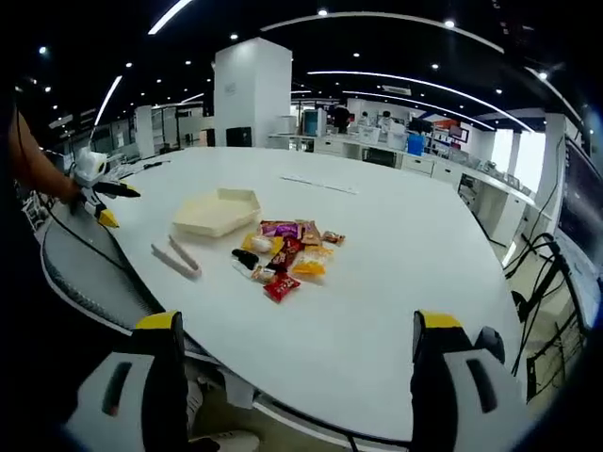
[request] delta depth the surface at x=161, y=179 vs the surface at x=338, y=297? Reply in plain English.
[reply] Looks like 503 millimeters.
[request] delta depth the surface at x=286, y=69 vs the surface at x=351, y=385? Reply in plain English.
[reply] Looks like 2731 millimeters.
[request] delta depth the surface at x=208, y=88 vs the surface at x=277, y=320? Reply in plain English.
[reply] Looks like 2935 millimeters.
[request] From the surface at x=161, y=179, how far is the surface at x=338, y=297? Reply in plain English.
[reply] The distance is about 928 millimeters.
[request] What's the depth of the surface at x=277, y=110 in this frame? Reply in plain English.
[reply] Around 3132 millimeters.
